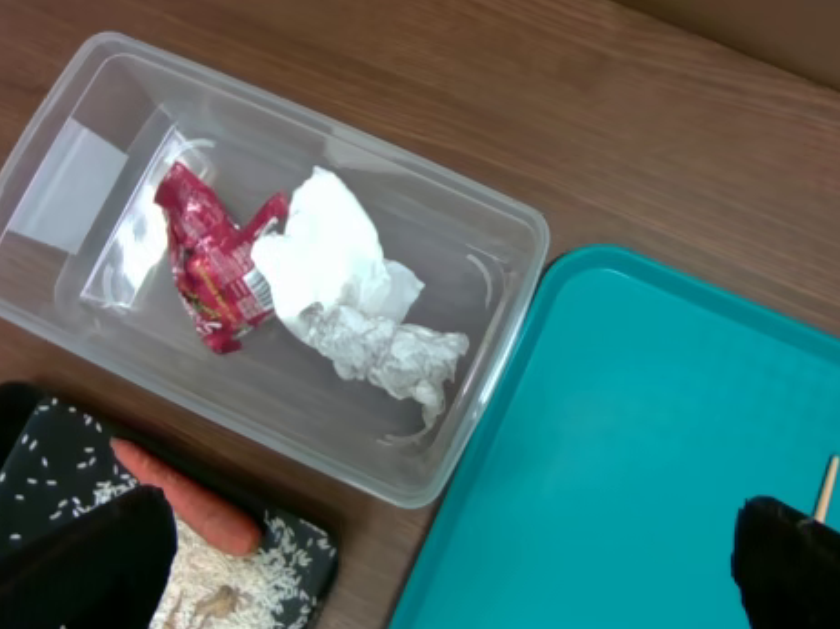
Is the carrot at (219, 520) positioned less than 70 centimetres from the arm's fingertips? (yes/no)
Yes
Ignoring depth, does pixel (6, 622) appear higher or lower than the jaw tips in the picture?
Lower
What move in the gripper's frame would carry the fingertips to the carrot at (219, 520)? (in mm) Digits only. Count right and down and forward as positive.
[-161, 231, 224]
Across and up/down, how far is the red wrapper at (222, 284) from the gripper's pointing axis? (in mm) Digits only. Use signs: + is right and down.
[-163, 91]
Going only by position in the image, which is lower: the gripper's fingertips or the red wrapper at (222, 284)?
The gripper's fingertips
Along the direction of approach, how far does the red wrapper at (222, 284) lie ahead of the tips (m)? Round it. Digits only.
0.30
